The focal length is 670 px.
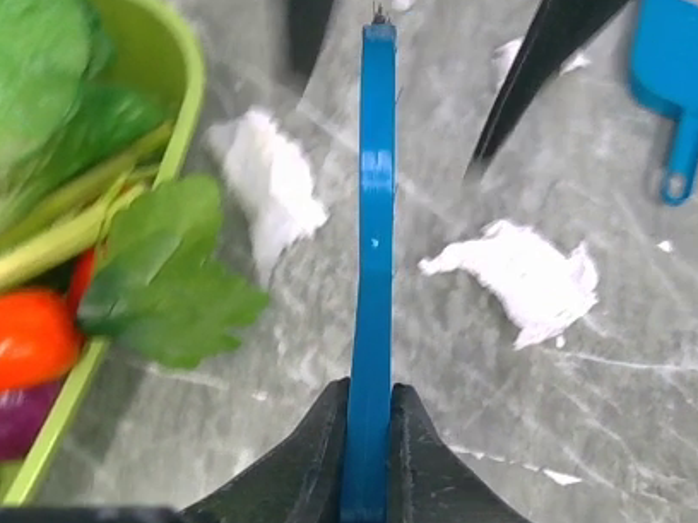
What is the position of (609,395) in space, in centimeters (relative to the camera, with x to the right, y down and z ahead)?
(17.0, 8.7, 41.9)

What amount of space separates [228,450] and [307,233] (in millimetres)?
143

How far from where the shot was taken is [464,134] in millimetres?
471

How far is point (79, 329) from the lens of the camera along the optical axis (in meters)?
0.327

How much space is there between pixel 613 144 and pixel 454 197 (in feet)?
0.416

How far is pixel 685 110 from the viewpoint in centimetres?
46.4

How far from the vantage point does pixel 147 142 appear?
39.3 cm

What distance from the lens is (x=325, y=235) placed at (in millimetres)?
443

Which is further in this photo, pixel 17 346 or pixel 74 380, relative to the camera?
pixel 74 380

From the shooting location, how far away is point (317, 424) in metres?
0.110

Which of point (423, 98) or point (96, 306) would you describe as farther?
point (423, 98)

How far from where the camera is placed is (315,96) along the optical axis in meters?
0.474

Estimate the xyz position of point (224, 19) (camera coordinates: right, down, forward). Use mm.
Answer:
(-85, -167, 489)

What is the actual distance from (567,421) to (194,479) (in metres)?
0.233

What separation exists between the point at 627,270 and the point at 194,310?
28.7 centimetres

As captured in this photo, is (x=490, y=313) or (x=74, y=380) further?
(x=490, y=313)

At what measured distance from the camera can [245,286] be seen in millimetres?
365

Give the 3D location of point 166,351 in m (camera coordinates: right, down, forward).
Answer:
(-0.087, 0.043, 0.326)

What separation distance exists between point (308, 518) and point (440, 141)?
0.417 metres

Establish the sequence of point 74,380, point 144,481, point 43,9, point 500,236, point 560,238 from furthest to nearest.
point 560,238, point 500,236, point 144,481, point 74,380, point 43,9

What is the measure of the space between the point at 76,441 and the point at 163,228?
149mm

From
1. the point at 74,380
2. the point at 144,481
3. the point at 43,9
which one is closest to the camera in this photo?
the point at 43,9

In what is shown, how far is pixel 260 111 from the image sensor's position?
45.3cm
